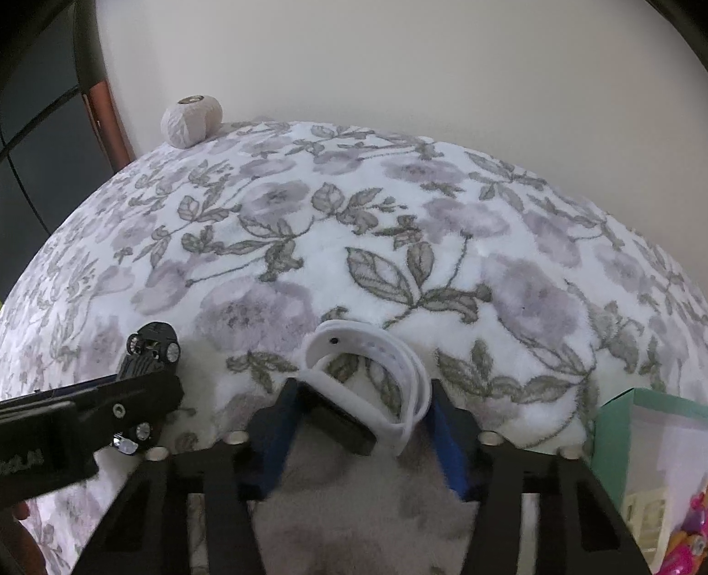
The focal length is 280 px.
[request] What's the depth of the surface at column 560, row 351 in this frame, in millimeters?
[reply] 125 millimeters.
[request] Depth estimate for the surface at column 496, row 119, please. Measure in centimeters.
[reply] 25.5 centimeters.
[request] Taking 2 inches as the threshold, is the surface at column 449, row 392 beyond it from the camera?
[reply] Yes.
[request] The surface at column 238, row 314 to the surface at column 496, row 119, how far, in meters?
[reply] 0.331 meters.
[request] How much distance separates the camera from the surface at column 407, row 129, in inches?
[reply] 13.0 inches.
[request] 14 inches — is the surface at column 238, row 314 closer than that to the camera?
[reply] Yes.
